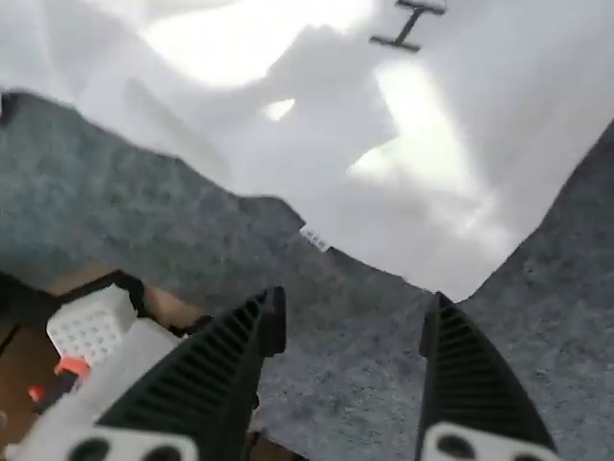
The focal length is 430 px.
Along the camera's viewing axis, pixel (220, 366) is 9.7cm out.
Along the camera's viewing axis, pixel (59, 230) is 22.1cm out.
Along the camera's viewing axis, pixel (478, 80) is 14.3cm out.
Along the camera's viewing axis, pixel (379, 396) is 24.9cm out.
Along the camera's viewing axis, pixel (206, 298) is 22.8cm out.
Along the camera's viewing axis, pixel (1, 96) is 18.0cm out.
